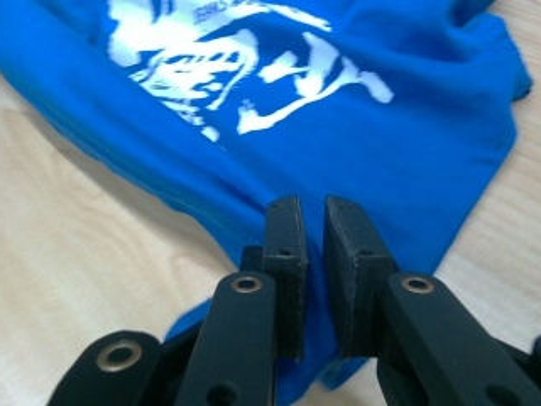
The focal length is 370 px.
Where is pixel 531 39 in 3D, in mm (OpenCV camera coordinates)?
(130, -81, 178)

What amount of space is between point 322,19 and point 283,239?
0.163m

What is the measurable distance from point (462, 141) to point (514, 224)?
39 mm

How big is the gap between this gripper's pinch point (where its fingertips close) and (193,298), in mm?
64

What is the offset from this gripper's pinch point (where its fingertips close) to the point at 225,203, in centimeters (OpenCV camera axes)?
(-2.7, -0.6, 1.7)

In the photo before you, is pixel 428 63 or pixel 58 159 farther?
pixel 58 159

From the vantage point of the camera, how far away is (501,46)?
15.8 centimetres

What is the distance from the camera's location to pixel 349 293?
0.079 metres

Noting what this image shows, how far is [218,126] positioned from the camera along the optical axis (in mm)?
184

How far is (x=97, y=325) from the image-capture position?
15.0 cm

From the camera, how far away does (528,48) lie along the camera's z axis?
17.6cm

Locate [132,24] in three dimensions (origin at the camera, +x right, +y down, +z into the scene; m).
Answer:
(-0.089, -0.115, 0.237)

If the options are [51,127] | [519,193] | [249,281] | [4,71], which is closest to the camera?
[249,281]

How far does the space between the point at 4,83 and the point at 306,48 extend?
19.2cm

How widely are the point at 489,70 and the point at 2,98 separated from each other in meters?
0.267

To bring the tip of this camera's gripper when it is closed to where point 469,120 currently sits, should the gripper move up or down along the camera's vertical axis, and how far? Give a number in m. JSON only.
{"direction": "up", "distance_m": 0.041}

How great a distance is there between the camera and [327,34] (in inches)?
7.37

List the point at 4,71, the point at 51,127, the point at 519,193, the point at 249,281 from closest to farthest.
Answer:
the point at 249,281
the point at 519,193
the point at 4,71
the point at 51,127

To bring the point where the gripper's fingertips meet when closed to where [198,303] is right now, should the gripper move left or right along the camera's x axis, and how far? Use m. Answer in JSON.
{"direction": "left", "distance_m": 0.040}

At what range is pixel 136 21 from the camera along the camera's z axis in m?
0.238

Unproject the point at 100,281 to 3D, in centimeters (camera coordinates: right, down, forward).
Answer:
(-7.3, 3.4, 15.9)

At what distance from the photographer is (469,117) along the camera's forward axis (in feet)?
0.492

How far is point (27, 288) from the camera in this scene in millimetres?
164

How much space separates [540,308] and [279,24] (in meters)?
0.176

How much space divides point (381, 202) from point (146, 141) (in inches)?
3.81

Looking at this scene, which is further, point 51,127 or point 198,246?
point 51,127
